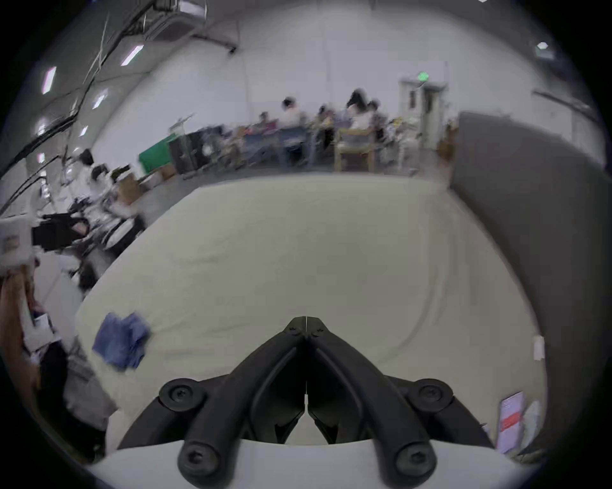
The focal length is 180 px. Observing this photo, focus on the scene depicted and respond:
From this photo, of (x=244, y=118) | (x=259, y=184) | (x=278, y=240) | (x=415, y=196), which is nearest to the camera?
(x=278, y=240)

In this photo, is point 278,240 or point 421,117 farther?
point 421,117

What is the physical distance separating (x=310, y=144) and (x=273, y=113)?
9.990ft

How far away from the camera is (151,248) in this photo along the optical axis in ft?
2.363

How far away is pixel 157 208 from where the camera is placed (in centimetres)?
298.4

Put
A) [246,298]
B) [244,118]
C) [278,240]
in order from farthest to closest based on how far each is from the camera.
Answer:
[244,118] → [278,240] → [246,298]

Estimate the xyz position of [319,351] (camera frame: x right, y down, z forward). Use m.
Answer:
(0.007, 0.056, 0.084)

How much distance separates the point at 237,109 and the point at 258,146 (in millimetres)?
3331

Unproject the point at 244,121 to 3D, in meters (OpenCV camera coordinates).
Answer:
(-2.015, -4.066, 4.869)

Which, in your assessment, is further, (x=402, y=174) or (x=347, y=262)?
(x=402, y=174)

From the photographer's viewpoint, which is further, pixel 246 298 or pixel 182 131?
pixel 182 131

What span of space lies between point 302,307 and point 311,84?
590.0 centimetres

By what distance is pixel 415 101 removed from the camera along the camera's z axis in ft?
11.680

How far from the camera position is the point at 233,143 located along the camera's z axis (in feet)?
11.135

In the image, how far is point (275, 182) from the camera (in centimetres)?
113.5

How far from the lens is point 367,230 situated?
2.046 ft

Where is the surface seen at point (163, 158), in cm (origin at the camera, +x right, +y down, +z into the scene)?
(-600.3, -364.5, 556.0)

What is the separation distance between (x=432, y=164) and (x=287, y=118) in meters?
3.082

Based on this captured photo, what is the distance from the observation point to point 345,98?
4.023m

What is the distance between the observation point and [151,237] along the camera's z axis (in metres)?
0.820

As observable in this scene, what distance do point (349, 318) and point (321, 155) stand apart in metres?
3.946

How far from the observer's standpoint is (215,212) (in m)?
0.904

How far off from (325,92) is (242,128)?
8.809 feet
